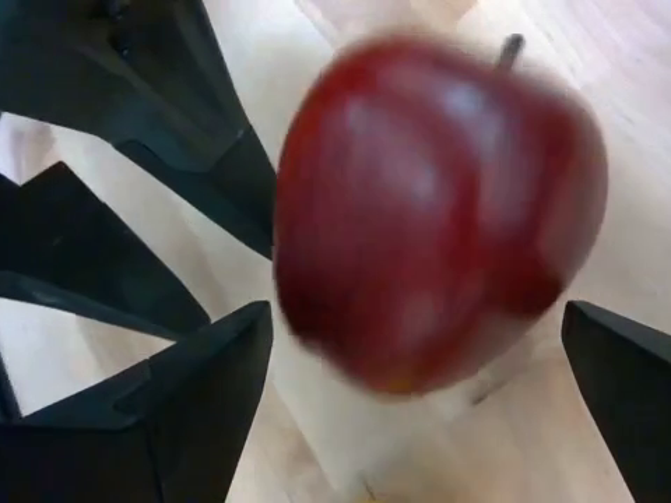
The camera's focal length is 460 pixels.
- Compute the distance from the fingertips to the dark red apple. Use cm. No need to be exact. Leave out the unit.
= 5
